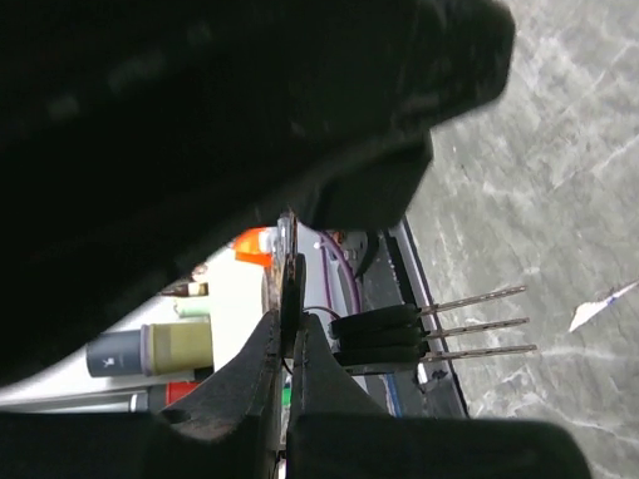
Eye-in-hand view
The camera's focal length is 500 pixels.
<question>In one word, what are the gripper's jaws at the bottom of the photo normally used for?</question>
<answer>Grasping</answer>
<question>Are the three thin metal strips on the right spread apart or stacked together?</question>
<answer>Spread apart</answer>
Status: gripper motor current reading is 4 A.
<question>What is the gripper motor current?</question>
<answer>4 A</answer>
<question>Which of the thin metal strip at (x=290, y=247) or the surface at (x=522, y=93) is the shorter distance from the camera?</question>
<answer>The thin metal strip at (x=290, y=247)</answer>
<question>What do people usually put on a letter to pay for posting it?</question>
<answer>A postage stamp</answer>
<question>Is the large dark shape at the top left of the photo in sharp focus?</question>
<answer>No, the large dark shape at the top left is blurry.</answer>
